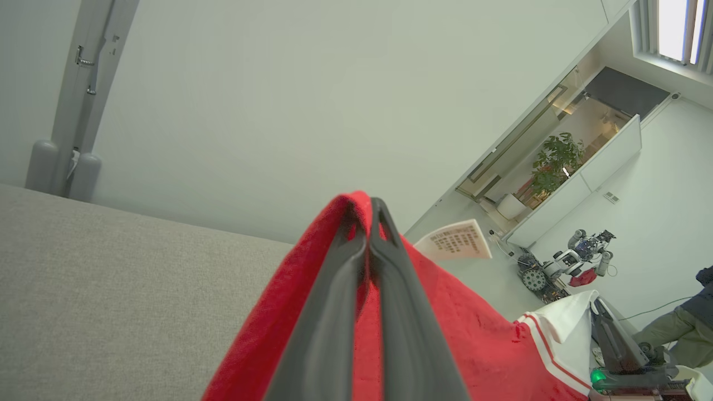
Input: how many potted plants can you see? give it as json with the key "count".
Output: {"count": 1}
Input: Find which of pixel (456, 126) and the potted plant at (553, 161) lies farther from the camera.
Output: potted plant at (553, 161)
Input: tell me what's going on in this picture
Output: a dark gripper is pinching a piece of red fabric with white trim above a grey surface, with a white room, a wheeled robot and part of a person off to the right.
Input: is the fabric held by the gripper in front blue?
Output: no, the fabric it's holding is red.
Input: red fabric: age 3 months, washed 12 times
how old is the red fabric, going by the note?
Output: the red fabric is 3 months old.
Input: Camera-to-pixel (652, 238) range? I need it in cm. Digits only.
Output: 252
